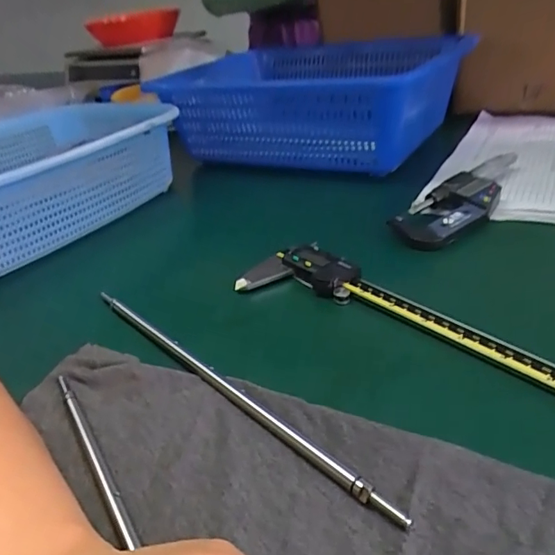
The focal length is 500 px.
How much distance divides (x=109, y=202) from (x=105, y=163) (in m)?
0.042

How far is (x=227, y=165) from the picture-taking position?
0.608 meters

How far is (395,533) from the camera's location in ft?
0.648

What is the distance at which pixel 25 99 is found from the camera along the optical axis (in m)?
0.928

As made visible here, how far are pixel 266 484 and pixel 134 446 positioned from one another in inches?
2.87

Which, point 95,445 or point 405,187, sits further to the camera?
point 405,187

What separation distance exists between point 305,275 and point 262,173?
0.256 metres

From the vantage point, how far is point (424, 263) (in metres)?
0.454

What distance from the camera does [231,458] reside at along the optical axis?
23.8 centimetres

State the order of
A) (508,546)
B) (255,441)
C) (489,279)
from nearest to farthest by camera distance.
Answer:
(508,546), (255,441), (489,279)

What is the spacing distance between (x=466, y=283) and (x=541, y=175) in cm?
13.8

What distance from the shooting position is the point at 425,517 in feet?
0.661

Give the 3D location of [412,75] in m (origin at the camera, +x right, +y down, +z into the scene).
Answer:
(0.117, -0.174, 0.434)

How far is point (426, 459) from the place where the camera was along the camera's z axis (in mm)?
218

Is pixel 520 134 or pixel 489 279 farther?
pixel 520 134

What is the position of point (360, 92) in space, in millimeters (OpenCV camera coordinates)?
(76, -170, 462)

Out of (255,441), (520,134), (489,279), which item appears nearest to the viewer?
(255,441)

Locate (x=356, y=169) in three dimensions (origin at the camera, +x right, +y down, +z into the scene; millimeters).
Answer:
(87, -118, 549)

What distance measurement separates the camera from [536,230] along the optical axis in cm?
40.2

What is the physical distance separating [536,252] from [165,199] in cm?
38.9

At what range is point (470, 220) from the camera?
410 mm

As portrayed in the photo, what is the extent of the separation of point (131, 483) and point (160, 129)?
0.379 meters

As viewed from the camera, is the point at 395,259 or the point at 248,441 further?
the point at 395,259
